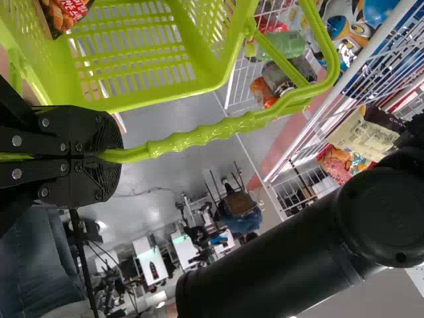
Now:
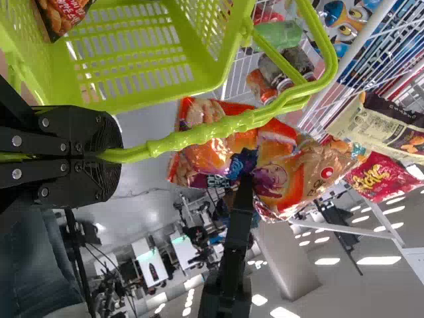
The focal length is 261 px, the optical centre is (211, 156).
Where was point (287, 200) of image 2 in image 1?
moved
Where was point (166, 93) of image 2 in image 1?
moved
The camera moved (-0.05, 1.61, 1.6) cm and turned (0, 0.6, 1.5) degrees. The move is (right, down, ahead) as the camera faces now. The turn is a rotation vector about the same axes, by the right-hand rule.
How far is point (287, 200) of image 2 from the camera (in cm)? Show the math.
In image 1: it moved, so can't triangulate
Depth by eye ≈ 31.2 cm
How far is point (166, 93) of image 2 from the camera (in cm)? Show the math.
In image 1: it moved, so can't triangulate
Depth by eye ≈ 35.7 cm
